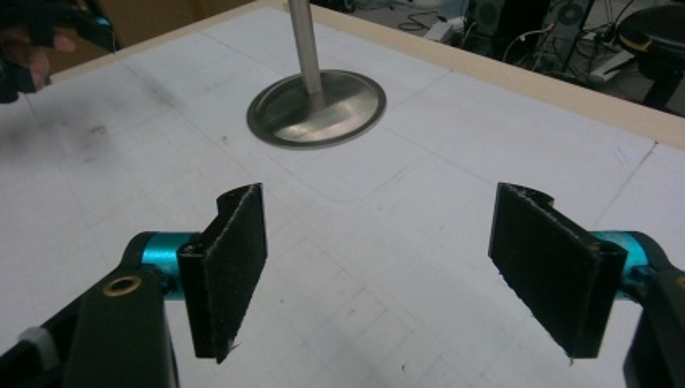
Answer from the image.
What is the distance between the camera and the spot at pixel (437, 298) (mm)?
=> 210 millimetres
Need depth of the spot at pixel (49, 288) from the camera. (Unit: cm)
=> 24.3 centimetres
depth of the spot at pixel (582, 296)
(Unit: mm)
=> 68 millimetres
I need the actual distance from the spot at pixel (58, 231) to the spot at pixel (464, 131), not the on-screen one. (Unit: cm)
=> 35.1 centimetres
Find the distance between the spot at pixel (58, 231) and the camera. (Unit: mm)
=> 280 millimetres
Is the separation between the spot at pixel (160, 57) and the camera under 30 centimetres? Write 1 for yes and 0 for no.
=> 0
